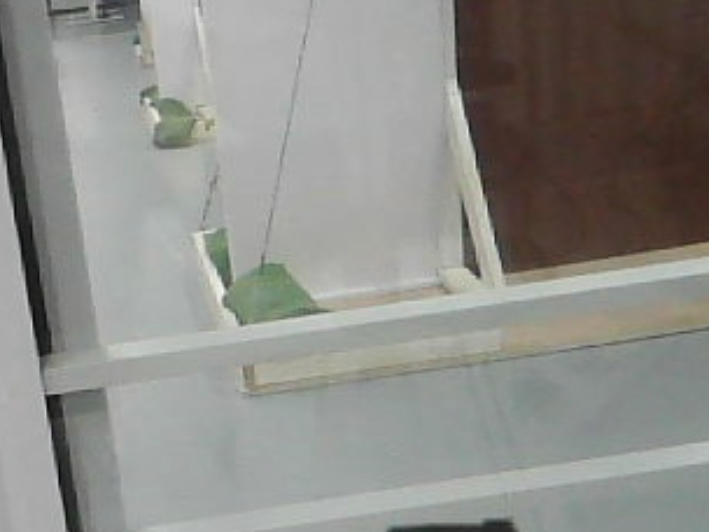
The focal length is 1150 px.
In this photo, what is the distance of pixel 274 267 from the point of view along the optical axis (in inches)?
14.28

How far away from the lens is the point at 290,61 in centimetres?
34.5

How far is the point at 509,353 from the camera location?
0.386 m

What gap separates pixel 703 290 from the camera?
39.2 cm

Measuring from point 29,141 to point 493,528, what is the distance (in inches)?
9.97

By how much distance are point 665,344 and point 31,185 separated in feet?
0.693

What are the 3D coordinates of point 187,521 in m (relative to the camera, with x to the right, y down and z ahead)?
(-0.055, 0.086, 0.381)

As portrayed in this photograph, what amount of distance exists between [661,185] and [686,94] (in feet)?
0.093

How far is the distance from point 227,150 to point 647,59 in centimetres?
13.0

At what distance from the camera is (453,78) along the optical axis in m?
0.358

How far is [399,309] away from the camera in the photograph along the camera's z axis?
1.218ft

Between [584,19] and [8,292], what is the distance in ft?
0.626

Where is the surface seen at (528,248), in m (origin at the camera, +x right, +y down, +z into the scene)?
(0.054, -0.005, 0.377)

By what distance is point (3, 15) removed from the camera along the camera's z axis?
1.056ft

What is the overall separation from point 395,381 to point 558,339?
54 millimetres

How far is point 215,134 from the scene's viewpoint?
34.6 centimetres

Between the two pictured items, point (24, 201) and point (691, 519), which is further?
point (691, 519)

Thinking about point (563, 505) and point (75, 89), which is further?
point (563, 505)

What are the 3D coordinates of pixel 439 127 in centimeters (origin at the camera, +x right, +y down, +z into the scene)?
(2.5, -4.2, 36.1)

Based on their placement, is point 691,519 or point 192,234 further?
point 691,519

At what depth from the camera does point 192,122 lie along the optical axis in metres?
0.344
